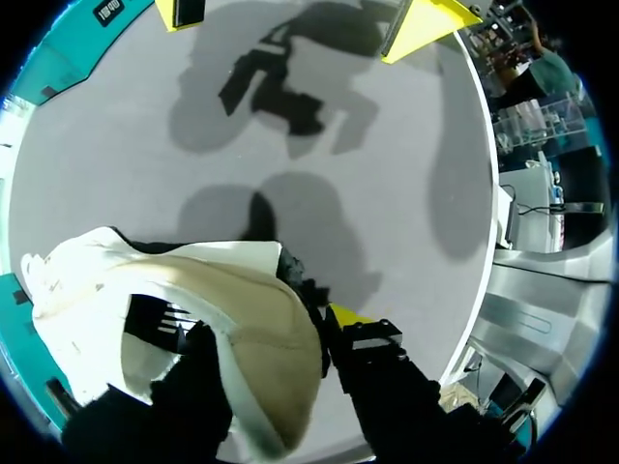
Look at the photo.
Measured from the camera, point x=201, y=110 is 5 in away.
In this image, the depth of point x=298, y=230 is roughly 6 in.
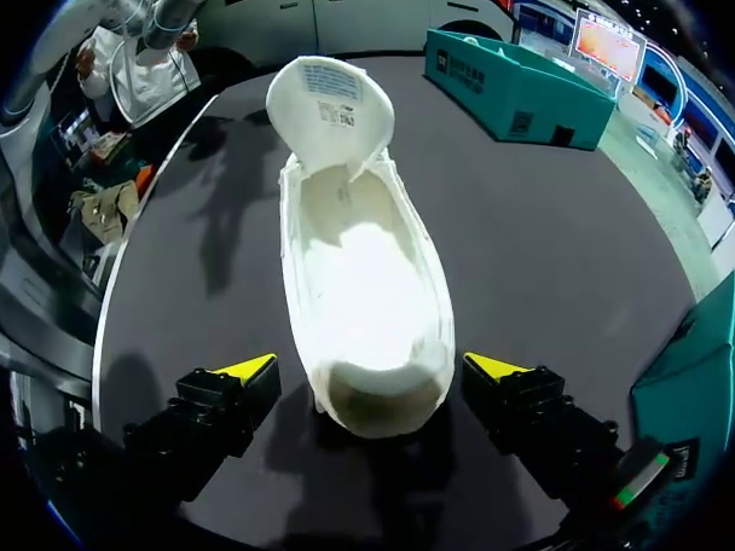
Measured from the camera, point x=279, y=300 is 9 in away.
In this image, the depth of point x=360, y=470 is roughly 6 in.
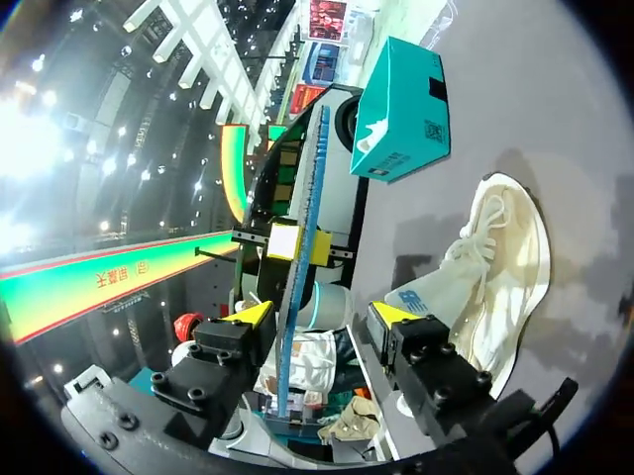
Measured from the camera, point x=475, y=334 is 5 in away.
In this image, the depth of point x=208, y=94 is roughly 197 in.
